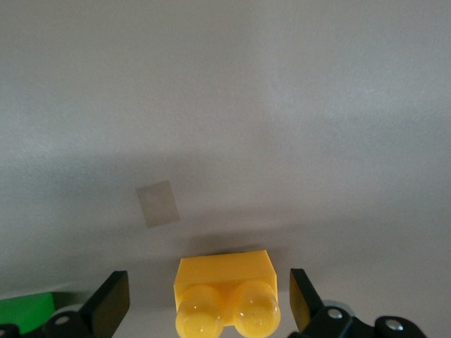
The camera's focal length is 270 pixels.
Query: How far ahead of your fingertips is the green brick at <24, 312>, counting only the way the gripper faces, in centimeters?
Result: I'd say 0.6 cm.
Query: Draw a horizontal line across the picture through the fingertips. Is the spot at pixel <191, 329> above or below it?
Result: In the picture, the spot at pixel <191, 329> is below the fingertips.
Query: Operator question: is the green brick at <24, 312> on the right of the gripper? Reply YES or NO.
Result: NO
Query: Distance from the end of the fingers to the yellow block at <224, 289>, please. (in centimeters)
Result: The yellow block at <224, 289> is 1.2 cm away.
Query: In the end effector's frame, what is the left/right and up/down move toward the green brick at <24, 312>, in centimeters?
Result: You'd move 11.9 cm left and 2.8 cm down.
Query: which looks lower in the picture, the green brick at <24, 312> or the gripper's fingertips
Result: The green brick at <24, 312> is lower in the picture.
